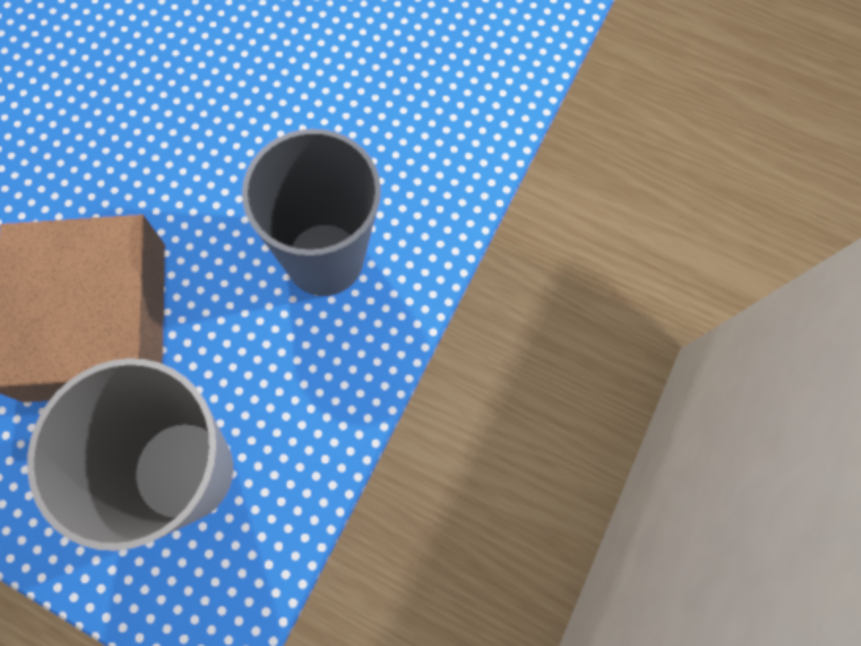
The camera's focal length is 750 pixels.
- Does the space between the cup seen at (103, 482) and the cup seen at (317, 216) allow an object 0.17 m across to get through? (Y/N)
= N
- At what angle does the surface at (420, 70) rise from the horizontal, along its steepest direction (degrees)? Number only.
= 0
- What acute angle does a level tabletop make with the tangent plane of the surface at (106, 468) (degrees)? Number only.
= 83
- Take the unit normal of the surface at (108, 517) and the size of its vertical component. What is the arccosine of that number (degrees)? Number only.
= 83
